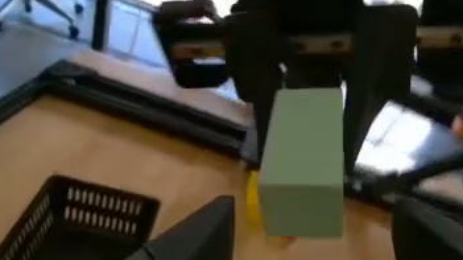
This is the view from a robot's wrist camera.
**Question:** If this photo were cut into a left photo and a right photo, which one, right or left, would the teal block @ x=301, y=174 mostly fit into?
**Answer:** Right.

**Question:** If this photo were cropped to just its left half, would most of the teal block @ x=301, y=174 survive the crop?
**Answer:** No.

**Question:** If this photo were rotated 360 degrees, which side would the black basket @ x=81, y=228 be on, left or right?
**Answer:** Left.

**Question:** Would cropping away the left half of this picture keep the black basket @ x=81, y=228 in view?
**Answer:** No.

